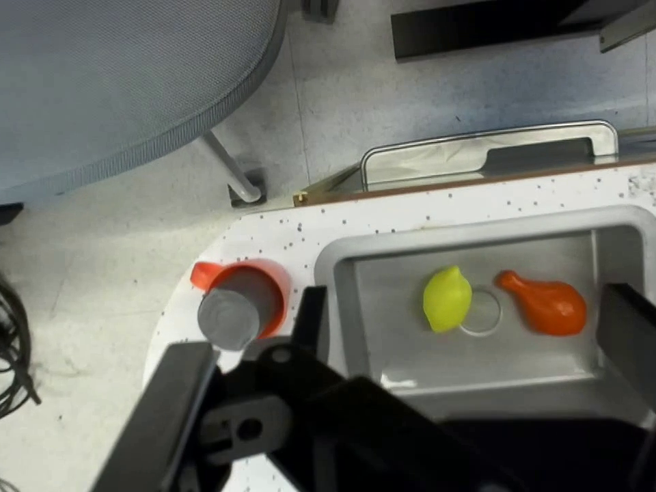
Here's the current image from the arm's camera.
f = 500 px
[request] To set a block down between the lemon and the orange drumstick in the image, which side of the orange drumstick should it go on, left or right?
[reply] Left.
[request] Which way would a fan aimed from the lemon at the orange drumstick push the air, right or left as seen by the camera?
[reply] Right.
